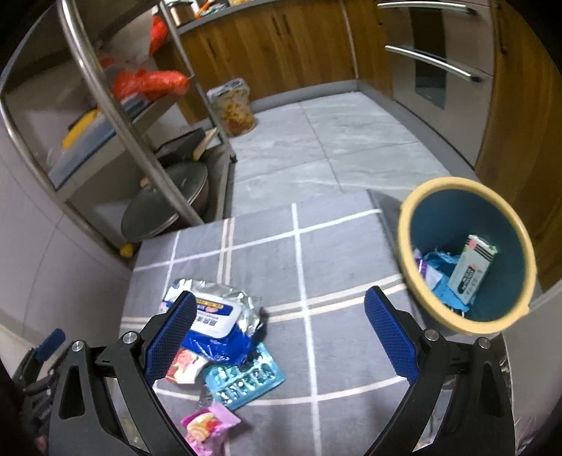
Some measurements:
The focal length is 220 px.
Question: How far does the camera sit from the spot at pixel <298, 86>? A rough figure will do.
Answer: ~47 in

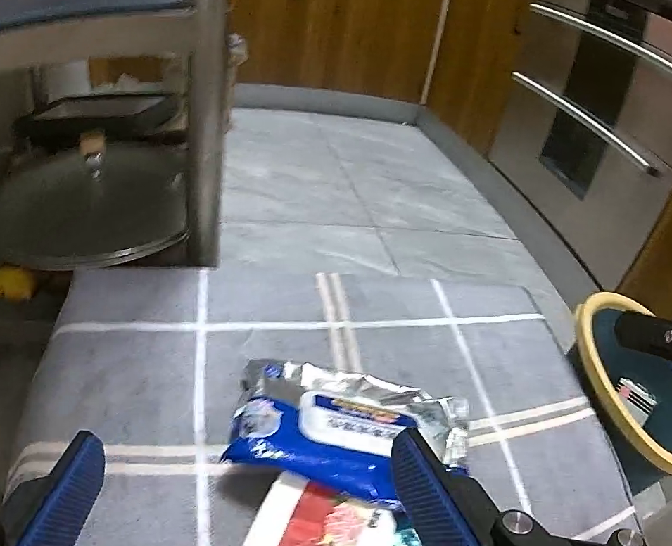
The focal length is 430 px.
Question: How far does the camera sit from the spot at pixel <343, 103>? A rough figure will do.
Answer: ~61 in

